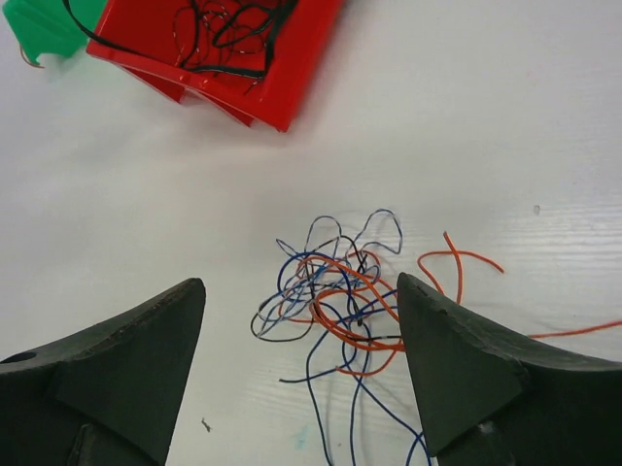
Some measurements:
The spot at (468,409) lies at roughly 0.081 m from the camera.
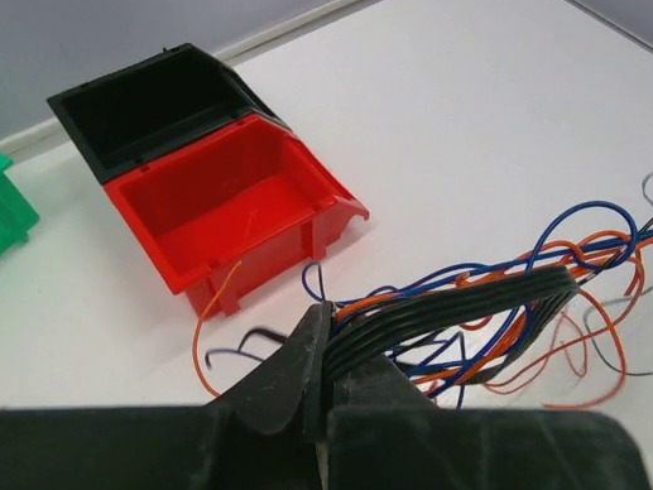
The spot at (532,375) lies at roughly 0.389 m from the camera.
